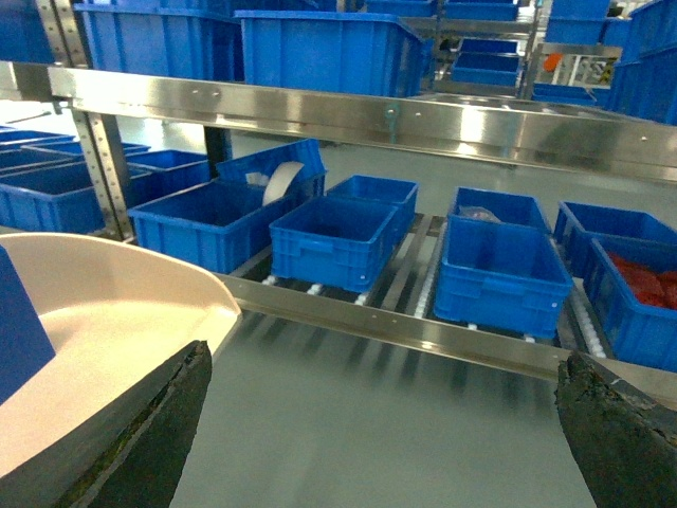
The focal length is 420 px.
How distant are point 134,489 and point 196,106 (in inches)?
42.44

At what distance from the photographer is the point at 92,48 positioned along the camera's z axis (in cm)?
106.2

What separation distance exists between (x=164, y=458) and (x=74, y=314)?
0.27m

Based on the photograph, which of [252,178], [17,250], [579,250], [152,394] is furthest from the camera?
[252,178]

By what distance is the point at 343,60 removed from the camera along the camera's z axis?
882 millimetres

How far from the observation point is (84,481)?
0.06 meters

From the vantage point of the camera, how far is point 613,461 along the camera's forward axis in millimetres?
81

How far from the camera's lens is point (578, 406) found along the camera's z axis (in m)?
0.09

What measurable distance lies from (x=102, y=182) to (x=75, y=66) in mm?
368

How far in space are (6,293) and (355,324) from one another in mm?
990

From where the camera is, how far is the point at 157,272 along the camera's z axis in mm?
307

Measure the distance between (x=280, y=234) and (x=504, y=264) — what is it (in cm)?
73.3

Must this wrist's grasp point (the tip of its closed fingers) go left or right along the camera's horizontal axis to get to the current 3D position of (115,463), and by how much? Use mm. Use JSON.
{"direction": "left", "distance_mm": 46}

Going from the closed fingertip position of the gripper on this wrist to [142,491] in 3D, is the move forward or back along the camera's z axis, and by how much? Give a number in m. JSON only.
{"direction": "back", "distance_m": 0.027}

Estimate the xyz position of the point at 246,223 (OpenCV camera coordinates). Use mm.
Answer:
(-319, -113, 1333)

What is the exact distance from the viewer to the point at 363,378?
54.08 inches

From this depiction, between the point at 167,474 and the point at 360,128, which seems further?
the point at 360,128

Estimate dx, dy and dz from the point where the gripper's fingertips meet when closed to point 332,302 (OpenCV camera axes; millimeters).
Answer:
(-53, 97, 1090)

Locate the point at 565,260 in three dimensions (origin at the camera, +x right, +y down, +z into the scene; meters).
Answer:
(0.782, 0.005, 1.525)

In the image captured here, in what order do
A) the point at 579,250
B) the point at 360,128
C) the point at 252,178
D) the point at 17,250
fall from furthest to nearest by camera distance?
the point at 252,178 > the point at 579,250 > the point at 360,128 > the point at 17,250

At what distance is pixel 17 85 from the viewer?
116.9 centimetres

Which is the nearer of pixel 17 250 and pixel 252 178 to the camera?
pixel 17 250

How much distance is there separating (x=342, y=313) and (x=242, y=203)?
0.75 meters

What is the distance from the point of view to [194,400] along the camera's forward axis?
0.10m

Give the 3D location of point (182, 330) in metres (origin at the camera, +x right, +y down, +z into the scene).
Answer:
(-0.118, 0.051, 0.300)

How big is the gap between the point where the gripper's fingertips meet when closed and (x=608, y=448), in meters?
0.05
